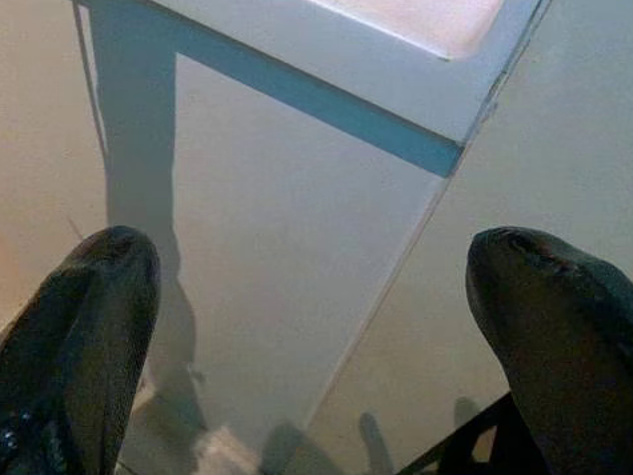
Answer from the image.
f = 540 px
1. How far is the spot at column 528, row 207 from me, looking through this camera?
22.7 centimeters
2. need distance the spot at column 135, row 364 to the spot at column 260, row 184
24.3 centimeters
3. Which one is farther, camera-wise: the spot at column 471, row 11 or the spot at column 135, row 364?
the spot at column 471, row 11
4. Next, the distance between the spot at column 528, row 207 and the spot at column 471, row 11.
8.3 centimeters
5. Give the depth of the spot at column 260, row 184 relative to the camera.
32.6 centimeters
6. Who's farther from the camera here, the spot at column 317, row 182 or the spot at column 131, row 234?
the spot at column 317, row 182
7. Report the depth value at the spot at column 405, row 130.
24.0 centimeters
